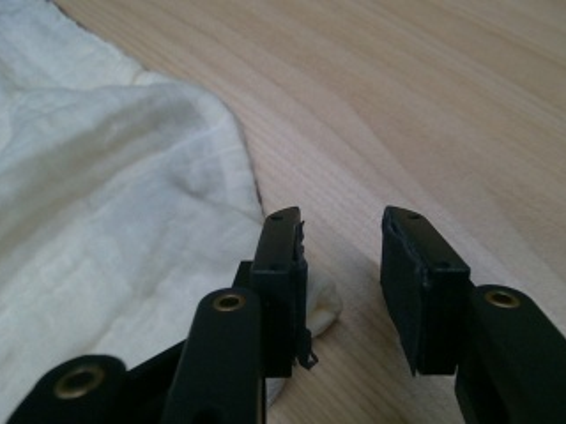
Q1. Need depth of the cloth at pixel x=68, y=202 from the camera. In cm, please. Just the number.
A1. 14.3

Q2. Does the point at x=319, y=405 lie farther from the camera than the point at x=464, y=149?
A2. no

Q3. Okay, the point at x=531, y=280 versus the point at x=446, y=318: which one's closer to the camera?
A3. point at x=446, y=318

Q4. how far away is the point at x=512, y=45 from the camera in this shot
In cm, please. Just the number.
A4. 14.9

Q5. Order the point at x=370, y=188 and the point at x=476, y=30 by distance to the camera: which is closest?
A5. point at x=370, y=188

Q6. Roughly how far is the point at x=446, y=318 from the cloth at pixel x=68, y=202 in the actual scene in cm? Just the number.
A6. 13.2

